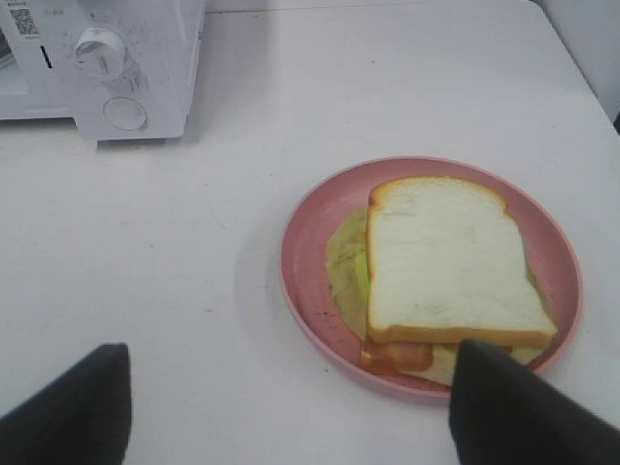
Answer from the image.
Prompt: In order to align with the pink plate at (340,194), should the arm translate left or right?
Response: right

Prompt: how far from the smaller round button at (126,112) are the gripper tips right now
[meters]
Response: approx. 0.424 meters

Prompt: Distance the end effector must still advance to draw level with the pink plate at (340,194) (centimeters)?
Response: approx. 34.3 centimeters

